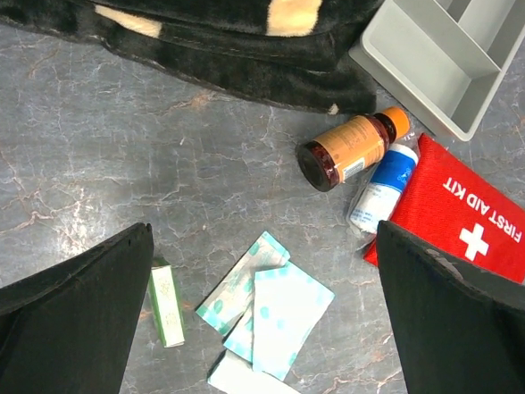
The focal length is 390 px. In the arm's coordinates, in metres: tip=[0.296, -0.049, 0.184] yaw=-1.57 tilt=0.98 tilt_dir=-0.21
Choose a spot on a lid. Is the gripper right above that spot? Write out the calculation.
Lid: at (396, 114)
Spot straight below the gripper: (199, 216)
Error right in the image ≈ 0.165 m
Error up in the image ≈ 0.088 m
Image right, in the arm's axes = (cos(yaw), sin(yaw)) = (cos(-1.57), sin(-1.57)) = (0.001, -1.000)
Image up, in the arm's axes = (-sin(yaw), cos(yaw)) = (1.000, 0.001)
Move = error right × image right + error up × image up = 0.165 × (0.001, -1.000) + 0.088 × (1.000, 0.001) = (0.088, -0.165) m
New position = tip + move = (0.296, -0.049) + (0.088, -0.165) = (0.384, -0.214) m
Length of the move = √(0.088² + (-0.165)²) = 0.187 m
Lined up (within 0.02 m)? 0.187 ≥ 0.02, so no
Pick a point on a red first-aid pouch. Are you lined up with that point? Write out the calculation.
Red first-aid pouch: at (454, 211)
Spot straight below the gripper: (199, 216)
Error right in the image ≈ 0.241 m
Error up in the image ≈ 0.003 m
Image right, in the arm's axes = (cos(yaw), sin(yaw)) = (cos(-1.57), sin(-1.57)) = (0.001, -1.000)
Image up, in the arm's axes = (-sin(yaw), cos(yaw)) = (1.000, 0.001)
Move = error right × image right + error up × image up = 0.241 × (0.001, -1.000) + 0.003 × (1.000, 0.001) = (0.003, -0.241) m
New position = tip + move = (0.296, -0.049) + (0.003, -0.241) = (0.299, -0.290) m
Length of the move = √(0.003² + (-0.241)²) = 0.241 m
Lined up (within 0.02 m)? 0.241 ≥ 0.02, so no
